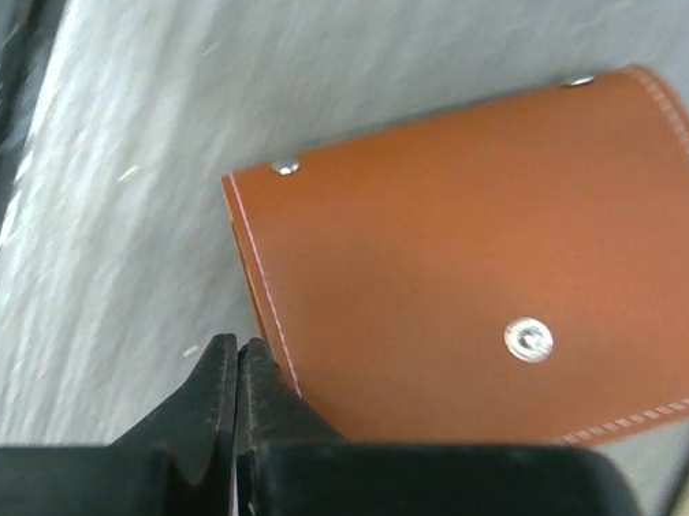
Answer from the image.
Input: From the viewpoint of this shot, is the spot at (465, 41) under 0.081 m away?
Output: No.
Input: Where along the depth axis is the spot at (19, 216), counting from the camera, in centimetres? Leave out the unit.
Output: 14.0
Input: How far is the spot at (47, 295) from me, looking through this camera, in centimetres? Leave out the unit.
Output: 14.8
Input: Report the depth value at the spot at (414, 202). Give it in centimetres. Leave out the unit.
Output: 13.2
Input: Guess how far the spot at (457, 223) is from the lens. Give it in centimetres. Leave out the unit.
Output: 13.2
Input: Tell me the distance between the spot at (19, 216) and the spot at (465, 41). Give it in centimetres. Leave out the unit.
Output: 12.0
